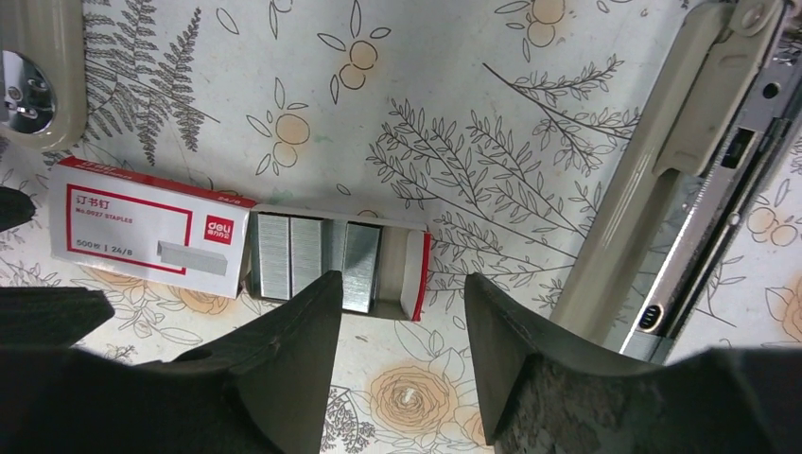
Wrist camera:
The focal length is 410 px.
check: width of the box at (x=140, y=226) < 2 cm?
no
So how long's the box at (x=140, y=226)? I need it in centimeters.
6.9
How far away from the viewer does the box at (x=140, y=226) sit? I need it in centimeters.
15.0
